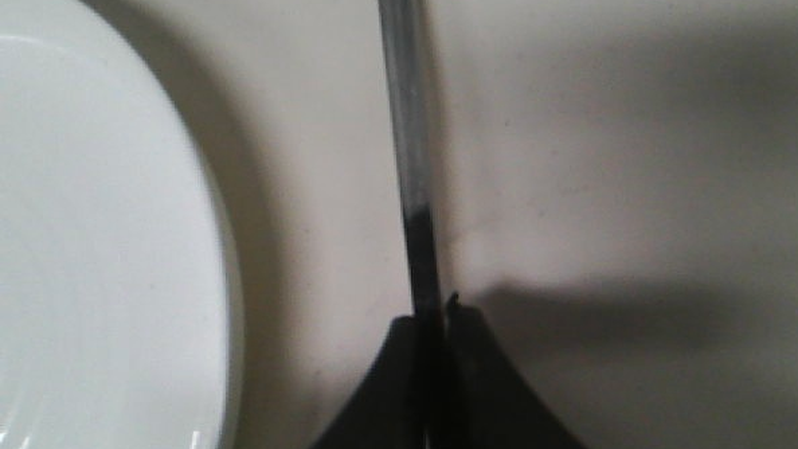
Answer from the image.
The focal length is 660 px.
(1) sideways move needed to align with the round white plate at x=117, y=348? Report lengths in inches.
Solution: Looks like 2.8 in left.
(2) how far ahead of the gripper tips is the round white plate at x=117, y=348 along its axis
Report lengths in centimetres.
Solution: Approx. 2.6 cm.
